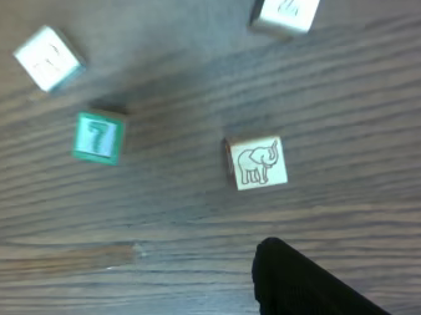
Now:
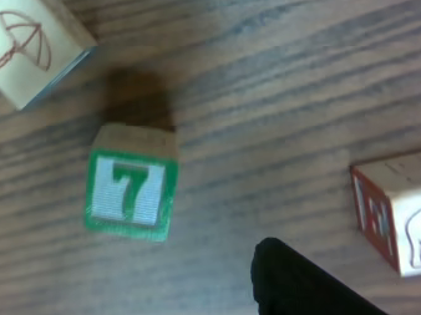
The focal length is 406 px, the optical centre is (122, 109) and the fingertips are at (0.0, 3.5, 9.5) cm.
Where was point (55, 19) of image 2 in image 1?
[65, 46]
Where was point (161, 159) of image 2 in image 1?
[115, 121]
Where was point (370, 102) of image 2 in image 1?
[234, 103]
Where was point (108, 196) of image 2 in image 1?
[85, 139]
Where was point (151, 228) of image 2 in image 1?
[107, 157]
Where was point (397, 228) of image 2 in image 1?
[234, 161]
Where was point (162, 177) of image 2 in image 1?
[115, 131]
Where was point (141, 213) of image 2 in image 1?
[102, 150]
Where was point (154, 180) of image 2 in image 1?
[110, 132]
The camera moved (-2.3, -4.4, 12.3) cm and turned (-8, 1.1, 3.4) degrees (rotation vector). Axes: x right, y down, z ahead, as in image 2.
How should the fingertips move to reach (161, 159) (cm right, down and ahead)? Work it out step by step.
In image 1: (115, 121)
Lens distortion: small
Corrected for the turn = (115, 121) rotated by (8, -1.1, -3.4) degrees = (106, 65)
Disparity in y = 65 − 159 = -94 px
Pixels from centre = 65 − 109 = -44 px
Depth = (focal length × move down − pixels from centre × move ahead) ÷ disparity = (406 × (-4.4) − (-44) × 12.3) ÷ (-94) = (-1786.4 − (-541.2)) ÷ (-94) = -1245.2 ÷ (-94) = 13.2 cm
Right of the camera = (x − centre x) × depth ÷ focal length = (161 − 122) × 13.2 ÷ 406 = 1.3 cm
Down from the camera = (y − centre y) × depth ÷ focal length = (159 − 109) × 13.2 ÷ 406 = 1.6 cm
From the fingertips = (right, down, depth) − fingertips = (1.3, 1.6, 13.2) − (0.0, 3.5, 9.5) = (1.3, -1.9, 3.7) cm
Would closing now pinch that exact spot? no
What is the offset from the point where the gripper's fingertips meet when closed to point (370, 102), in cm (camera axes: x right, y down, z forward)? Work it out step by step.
In image 1: (234, 103)
Lens distortion: small
Corrected for the turn = (234, 103) rotated by (8, -1.1, -3.4) degrees = (225, 40)
Disparity in x = 225 − 370 = -145 px
Pixels from centre = 225 − 122 = 103 px
Depth = (focal length × move right − pixels from centre × move ahead) ÷ disparity = (406 × (-2.3) − 103 × 12.3) ÷ (-145) = (-933.8 − 1266.9) ÷ (-145) = -2200.7 ÷ (-145) = 15.2 cm
Right of the camera = (x − centre x) × depth ÷ focal length = (370 − 122) × 15.2 ÷ 406 = 9.3 cm
Down from the camera = (y − centre y) × depth ÷ focal length = (102 − 109) × 15.2 ÷ 406 = -0.3 cm
From the fingertips = (right, down, depth) − fingertips = (9.3, -0.3, 15.2) − (0.0, 3.5, 9.5) = (9.3, -3.8, 5.7) cm
Would closing now pinch that exact spot? no
